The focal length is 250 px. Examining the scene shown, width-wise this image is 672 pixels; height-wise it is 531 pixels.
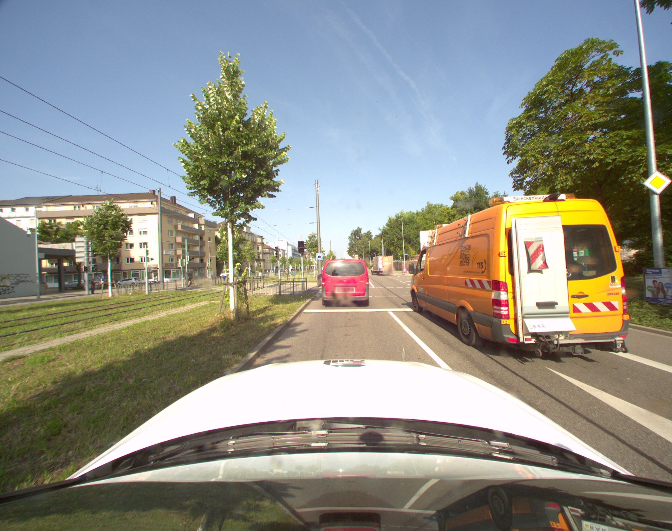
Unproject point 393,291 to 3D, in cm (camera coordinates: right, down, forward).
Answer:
(317, 165, 1521)

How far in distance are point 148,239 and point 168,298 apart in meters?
45.9

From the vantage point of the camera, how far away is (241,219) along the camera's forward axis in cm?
719

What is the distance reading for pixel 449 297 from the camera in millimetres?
5572

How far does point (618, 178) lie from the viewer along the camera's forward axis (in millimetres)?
7849

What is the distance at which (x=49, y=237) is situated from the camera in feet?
118

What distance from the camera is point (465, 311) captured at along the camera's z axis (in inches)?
190

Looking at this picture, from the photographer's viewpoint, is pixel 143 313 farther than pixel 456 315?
Yes

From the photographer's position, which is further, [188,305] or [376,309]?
[188,305]

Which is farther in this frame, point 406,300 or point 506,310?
point 406,300

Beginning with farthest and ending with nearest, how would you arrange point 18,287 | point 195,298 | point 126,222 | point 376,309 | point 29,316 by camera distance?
point 18,287, point 126,222, point 195,298, point 29,316, point 376,309

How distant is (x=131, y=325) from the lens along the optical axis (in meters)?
6.87

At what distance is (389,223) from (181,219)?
5586 cm

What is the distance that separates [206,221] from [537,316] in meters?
73.6

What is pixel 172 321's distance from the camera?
23.4 feet

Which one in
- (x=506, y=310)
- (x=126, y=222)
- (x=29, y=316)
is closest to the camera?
(x=506, y=310)

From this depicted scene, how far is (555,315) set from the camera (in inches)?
143

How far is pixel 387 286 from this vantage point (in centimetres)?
1853

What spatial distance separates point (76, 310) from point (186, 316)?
25.8ft

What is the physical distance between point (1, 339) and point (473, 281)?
10969 mm

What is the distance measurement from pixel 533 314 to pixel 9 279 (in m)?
42.4

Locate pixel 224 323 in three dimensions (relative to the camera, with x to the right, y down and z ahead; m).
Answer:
(-2.77, 1.38, 5.97)

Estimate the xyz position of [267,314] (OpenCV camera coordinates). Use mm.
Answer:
(-2260, 1519, 7746)
